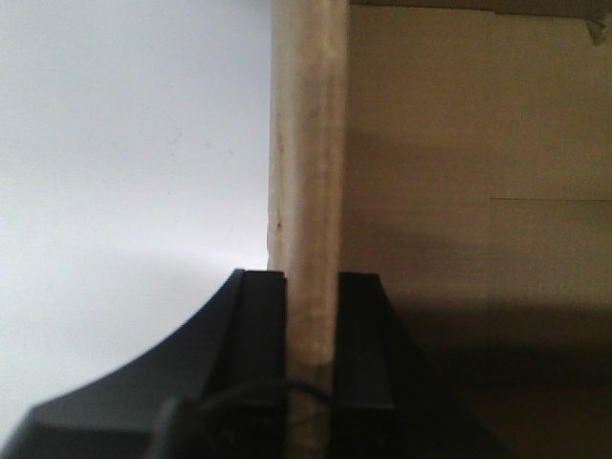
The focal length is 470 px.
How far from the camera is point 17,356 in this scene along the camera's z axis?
35.8 cm

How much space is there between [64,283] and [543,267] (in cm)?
35.2

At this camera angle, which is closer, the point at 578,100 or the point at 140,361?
the point at 140,361

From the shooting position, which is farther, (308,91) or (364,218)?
(364,218)

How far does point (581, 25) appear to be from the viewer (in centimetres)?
34.7

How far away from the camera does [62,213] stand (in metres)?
0.372

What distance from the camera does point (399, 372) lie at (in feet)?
0.264

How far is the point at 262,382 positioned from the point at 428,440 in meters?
0.028

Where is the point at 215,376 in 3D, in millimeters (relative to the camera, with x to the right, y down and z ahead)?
(-12, 26, 74)

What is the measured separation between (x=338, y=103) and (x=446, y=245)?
0.901ft

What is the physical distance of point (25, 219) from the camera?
0.368 metres

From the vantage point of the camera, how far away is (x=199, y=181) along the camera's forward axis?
38.6 cm

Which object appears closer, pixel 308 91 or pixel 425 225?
pixel 308 91

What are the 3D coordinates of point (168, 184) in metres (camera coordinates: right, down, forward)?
(-0.101, -0.019, 0.383)

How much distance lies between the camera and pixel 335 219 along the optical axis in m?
0.076

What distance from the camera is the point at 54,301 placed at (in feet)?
1.196

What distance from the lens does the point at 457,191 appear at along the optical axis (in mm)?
327

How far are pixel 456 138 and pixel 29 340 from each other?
1.140 feet

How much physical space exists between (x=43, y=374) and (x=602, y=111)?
45.3cm

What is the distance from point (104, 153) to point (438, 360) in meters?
0.295

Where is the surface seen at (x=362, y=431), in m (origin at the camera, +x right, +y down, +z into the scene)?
(0.010, 0.034, 0.071)
